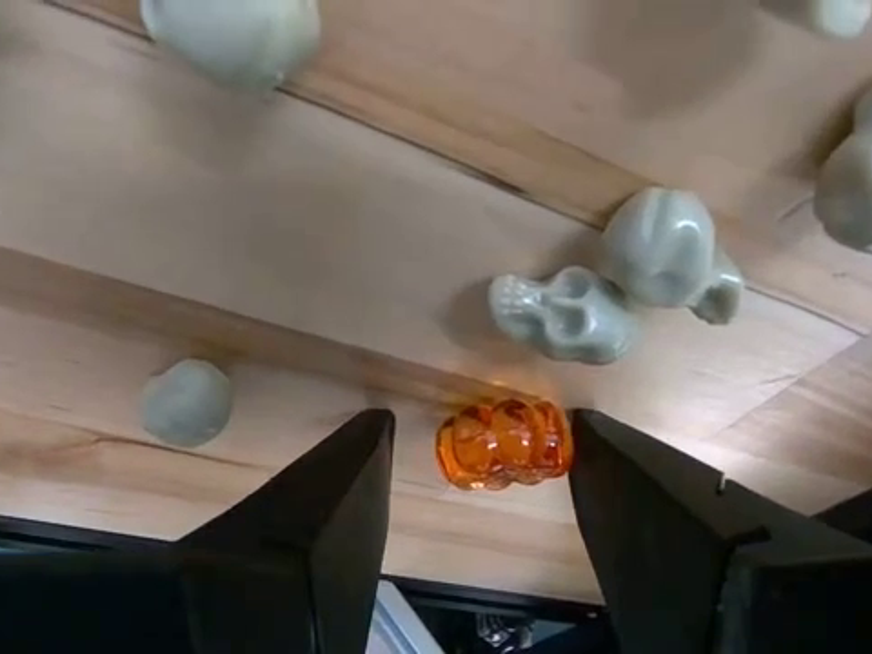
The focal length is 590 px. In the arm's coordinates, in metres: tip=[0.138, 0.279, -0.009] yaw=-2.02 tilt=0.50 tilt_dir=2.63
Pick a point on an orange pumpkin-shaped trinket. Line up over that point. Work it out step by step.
Orange pumpkin-shaped trinket: pixel (502, 442)
Going straight down, the gripper lands at: (487, 426)
Error right in the picture: about 0.001 m
Error up in the picture: about 0.008 m (as if seen from straight overhead; perspective puts the point's pixel below the landing spot)
Picture right, in the arm's axes = (cos(yaw), sin(yaw)) = (cos(-2.02), sin(-2.02)) = (-0.434, -0.901)
Picture up, in the arm's axes = (-sin(yaw), cos(yaw)) = (0.901, -0.434)
Move = error right * picture right + error up * picture up = 0.001 * (-0.434, -0.901) + 0.008 * (0.901, -0.434) = (0.007, -0.004) m
Goal = tip + move = (0.138, 0.279) + (0.007, -0.004) = (0.145, 0.275) m
Length of the move = sqrt(0.007^2 + (-0.004)^2) = 0.008 m
Already lined up (within 0.02 m)? 0.008 < 0.02, so yes
